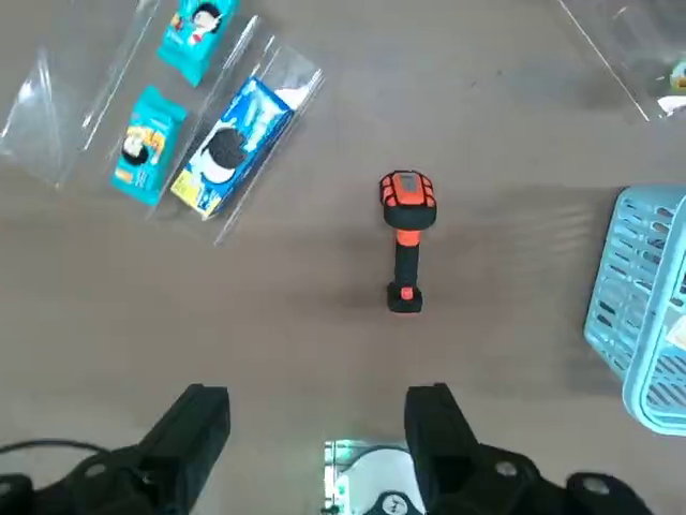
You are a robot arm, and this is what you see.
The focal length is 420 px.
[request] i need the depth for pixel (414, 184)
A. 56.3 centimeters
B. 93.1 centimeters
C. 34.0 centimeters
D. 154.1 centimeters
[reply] A
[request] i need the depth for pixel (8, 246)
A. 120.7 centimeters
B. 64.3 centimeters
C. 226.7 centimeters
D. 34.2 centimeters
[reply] B
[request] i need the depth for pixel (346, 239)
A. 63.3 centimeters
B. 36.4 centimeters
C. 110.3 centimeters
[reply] A
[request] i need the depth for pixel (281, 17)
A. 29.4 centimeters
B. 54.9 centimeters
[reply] B
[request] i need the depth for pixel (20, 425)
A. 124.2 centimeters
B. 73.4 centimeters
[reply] B
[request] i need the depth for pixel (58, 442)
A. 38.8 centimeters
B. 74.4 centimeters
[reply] B
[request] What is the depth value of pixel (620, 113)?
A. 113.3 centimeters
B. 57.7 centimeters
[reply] B
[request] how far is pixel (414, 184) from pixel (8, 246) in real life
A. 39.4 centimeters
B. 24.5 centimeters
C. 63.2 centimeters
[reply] C
